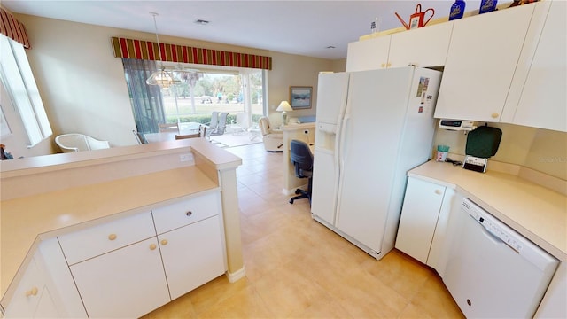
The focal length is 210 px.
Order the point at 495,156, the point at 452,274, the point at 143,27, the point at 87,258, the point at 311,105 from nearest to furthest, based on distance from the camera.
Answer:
1. the point at 87,258
2. the point at 452,274
3. the point at 495,156
4. the point at 143,27
5. the point at 311,105

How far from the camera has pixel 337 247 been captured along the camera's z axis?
2.14m

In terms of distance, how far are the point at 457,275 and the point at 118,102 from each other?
560 cm

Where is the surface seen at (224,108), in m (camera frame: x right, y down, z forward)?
(-2.15, -1.86, 7.59)

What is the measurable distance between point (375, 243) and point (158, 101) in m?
5.04

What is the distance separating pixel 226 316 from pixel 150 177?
1167 mm

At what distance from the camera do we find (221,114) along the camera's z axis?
624 centimetres

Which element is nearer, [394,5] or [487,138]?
[487,138]

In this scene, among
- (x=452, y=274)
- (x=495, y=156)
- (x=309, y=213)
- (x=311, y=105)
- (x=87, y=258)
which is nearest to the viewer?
(x=87, y=258)

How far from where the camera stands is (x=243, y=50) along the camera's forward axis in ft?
18.2

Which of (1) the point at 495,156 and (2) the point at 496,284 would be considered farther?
(1) the point at 495,156

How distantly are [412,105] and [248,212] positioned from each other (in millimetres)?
2164

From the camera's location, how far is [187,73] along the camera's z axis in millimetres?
6309

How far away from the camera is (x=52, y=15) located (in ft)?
10.7

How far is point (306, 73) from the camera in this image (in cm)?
705

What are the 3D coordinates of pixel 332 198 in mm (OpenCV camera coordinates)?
(532, 426, 2246)

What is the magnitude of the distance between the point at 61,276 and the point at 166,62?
195 inches

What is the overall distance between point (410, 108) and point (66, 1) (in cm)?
430

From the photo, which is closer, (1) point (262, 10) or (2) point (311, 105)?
(1) point (262, 10)

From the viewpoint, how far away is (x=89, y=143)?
3.79 metres

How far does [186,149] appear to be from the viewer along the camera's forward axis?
5.92ft

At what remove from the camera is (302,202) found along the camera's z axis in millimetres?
3021

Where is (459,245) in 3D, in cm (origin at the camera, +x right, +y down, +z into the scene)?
(123, 60, 146)
